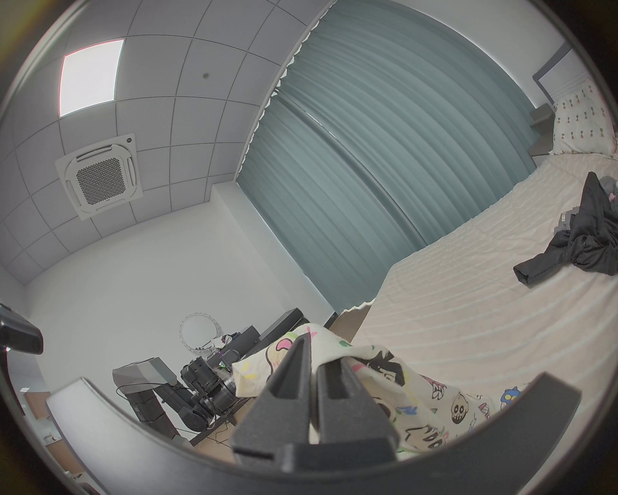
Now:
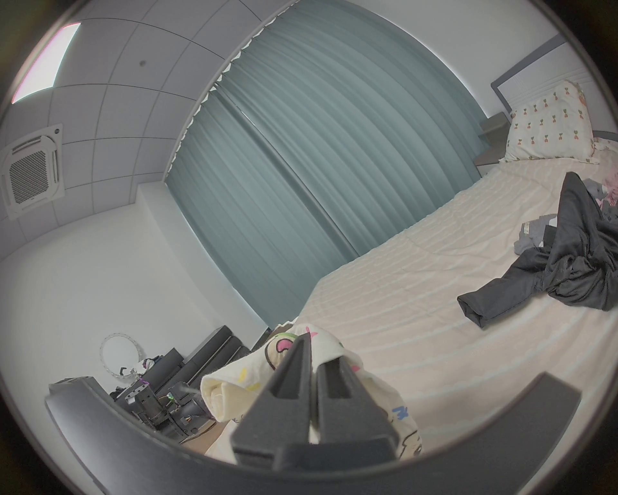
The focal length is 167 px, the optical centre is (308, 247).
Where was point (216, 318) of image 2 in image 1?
[289, 302]
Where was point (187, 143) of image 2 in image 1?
[256, 146]
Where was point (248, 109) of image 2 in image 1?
[314, 111]
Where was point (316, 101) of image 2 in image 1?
[380, 101]
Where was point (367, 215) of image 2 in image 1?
[435, 205]
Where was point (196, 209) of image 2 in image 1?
[270, 205]
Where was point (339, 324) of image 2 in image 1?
[420, 296]
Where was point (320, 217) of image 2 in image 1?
[391, 208]
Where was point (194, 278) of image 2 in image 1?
[270, 265]
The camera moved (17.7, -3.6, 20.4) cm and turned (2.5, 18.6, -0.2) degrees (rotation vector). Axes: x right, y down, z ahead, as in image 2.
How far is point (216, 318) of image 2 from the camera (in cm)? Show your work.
Same point in image 1: (289, 302)
Lens distortion: too large to triangulate
Depth: about 188.0 cm
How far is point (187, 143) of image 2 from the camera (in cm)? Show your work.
Same point in image 1: (256, 146)
Lens distortion: too large to triangulate
Depth: about 168.3 cm
